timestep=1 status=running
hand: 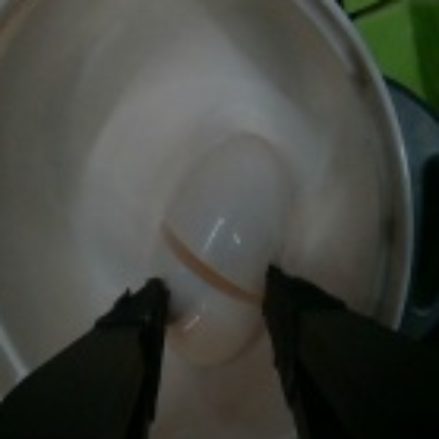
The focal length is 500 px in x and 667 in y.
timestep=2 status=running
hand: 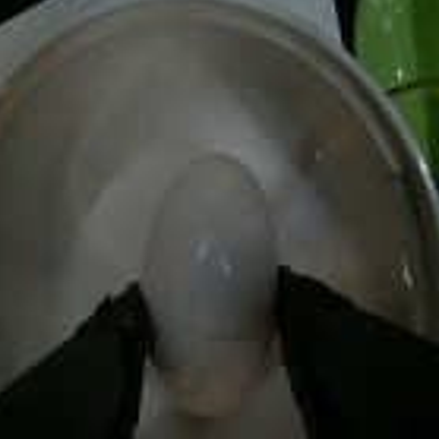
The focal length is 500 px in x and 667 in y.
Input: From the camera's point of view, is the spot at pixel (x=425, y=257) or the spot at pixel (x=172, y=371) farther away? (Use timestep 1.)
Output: The spot at pixel (x=172, y=371).
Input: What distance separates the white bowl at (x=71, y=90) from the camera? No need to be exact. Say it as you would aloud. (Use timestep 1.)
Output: Fifteen centimetres.
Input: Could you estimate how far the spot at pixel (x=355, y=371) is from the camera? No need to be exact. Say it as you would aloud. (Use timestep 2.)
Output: Nine centimetres.
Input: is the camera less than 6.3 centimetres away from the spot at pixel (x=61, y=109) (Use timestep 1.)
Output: No.
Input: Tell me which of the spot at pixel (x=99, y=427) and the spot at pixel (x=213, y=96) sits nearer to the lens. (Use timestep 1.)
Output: The spot at pixel (x=99, y=427).
